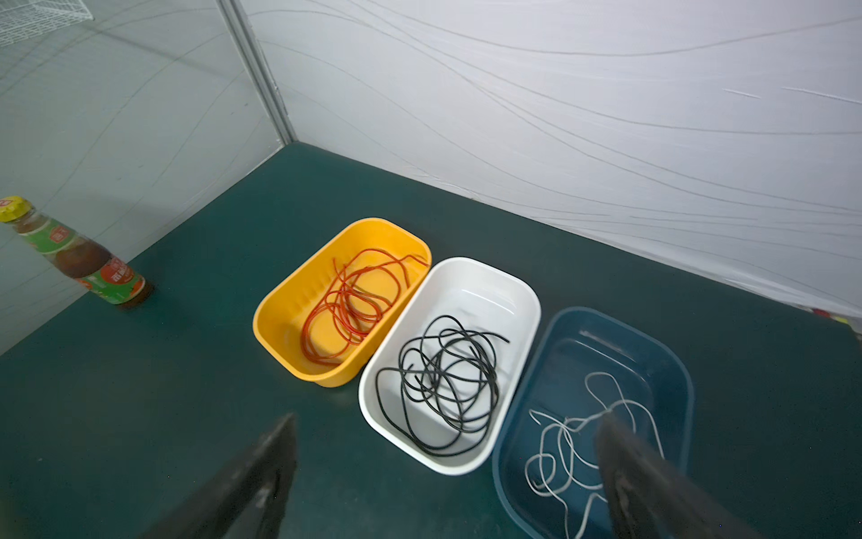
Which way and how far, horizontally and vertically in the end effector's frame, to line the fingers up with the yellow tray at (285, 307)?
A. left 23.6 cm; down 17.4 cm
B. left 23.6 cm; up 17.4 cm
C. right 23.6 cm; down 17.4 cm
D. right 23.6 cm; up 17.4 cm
A. left 23.6 cm; down 17.4 cm
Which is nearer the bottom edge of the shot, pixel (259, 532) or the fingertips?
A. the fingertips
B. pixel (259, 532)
B. pixel (259, 532)
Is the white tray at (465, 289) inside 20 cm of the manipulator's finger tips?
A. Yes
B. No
B. No
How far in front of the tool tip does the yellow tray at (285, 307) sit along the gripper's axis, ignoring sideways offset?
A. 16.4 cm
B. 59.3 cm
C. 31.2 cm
C. 31.2 cm
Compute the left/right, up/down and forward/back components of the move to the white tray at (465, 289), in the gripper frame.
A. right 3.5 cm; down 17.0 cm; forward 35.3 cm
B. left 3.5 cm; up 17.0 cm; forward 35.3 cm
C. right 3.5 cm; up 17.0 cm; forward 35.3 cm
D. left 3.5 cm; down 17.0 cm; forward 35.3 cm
A. right 3.5 cm; down 17.0 cm; forward 35.3 cm
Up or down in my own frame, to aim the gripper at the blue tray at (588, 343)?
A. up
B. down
B. down
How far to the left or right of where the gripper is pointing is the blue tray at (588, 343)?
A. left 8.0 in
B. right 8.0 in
B. right 8.0 in
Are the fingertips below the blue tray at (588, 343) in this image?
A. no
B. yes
B. yes
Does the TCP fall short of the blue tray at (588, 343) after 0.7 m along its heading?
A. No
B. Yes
A. No
